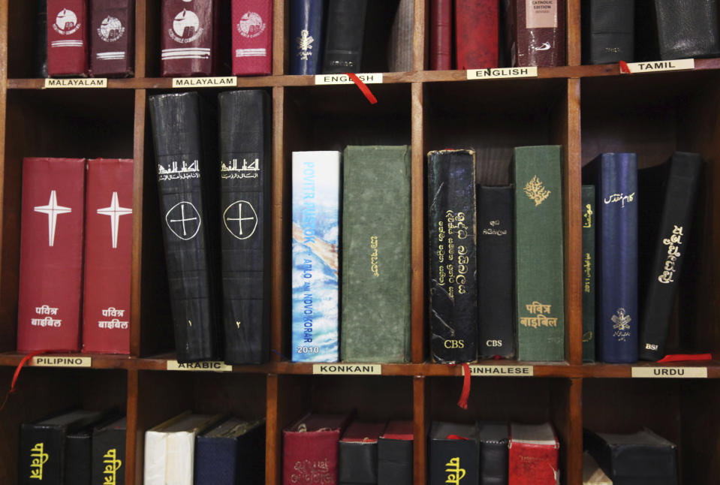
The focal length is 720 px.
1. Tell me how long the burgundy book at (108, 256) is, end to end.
20.8cm
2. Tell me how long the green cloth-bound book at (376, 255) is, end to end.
21.9cm
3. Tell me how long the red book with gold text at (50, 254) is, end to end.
20.8cm
